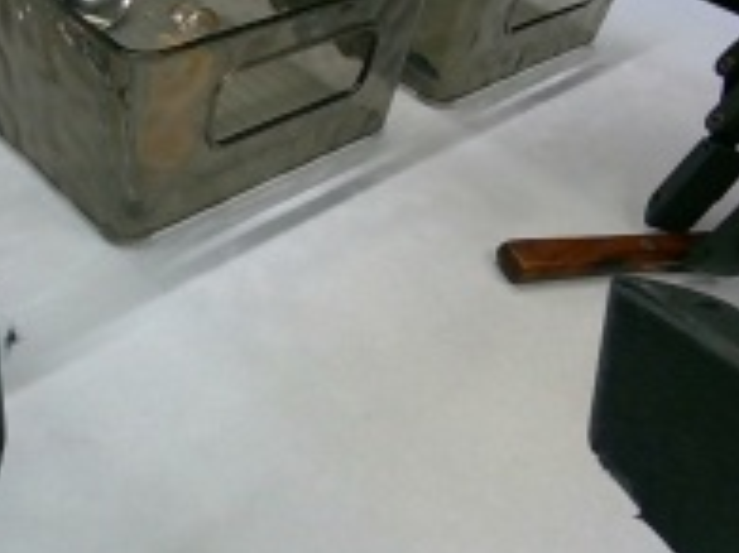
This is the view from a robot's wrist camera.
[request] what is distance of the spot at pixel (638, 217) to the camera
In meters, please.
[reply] about 0.372 m
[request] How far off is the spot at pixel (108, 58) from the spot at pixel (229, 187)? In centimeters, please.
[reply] about 8.1 cm
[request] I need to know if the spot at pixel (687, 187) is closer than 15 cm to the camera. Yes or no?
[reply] no
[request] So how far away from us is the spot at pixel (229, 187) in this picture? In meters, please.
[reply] about 0.306 m
